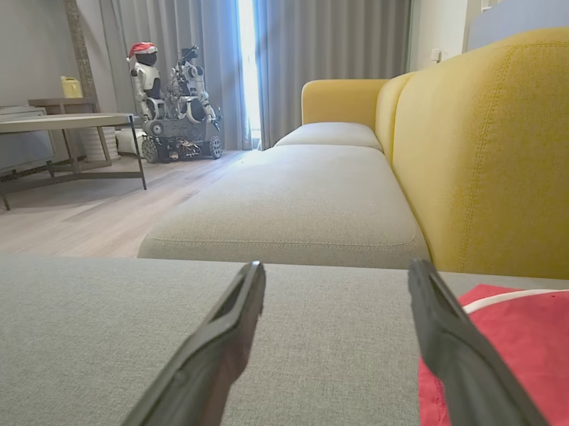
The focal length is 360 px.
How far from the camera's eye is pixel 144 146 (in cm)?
346.1

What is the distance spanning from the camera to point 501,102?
1.561 feet

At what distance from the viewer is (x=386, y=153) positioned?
170.9 centimetres

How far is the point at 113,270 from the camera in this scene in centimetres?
47.6

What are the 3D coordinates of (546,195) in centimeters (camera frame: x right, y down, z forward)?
(38.4, -2.8, 48.0)

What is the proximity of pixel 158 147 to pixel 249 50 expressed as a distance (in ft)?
4.34

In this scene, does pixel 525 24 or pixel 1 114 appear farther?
pixel 1 114

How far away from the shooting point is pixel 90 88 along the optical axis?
11.291 feet

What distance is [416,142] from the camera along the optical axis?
36.86 inches

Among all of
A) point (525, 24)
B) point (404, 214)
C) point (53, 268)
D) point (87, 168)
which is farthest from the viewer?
point (87, 168)

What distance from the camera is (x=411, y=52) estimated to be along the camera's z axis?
10.177 feet

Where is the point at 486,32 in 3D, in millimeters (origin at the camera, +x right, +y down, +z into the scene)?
(784, -705, 1343)

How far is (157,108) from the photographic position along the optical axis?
12.135ft

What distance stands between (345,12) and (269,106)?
1134 millimetres

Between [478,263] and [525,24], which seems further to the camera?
[525,24]

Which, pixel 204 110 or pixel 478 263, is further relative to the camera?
pixel 204 110

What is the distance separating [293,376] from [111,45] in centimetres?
447.7

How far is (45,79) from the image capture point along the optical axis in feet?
10.63

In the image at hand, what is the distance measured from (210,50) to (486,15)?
117.73 inches

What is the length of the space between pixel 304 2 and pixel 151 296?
12.178 ft

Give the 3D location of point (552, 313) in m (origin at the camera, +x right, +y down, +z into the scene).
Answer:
(0.199, 0.074, 0.236)

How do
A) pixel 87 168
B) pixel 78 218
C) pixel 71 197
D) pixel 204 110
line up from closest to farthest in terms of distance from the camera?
pixel 78 218
pixel 71 197
pixel 87 168
pixel 204 110

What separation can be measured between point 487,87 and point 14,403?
62.5 centimetres
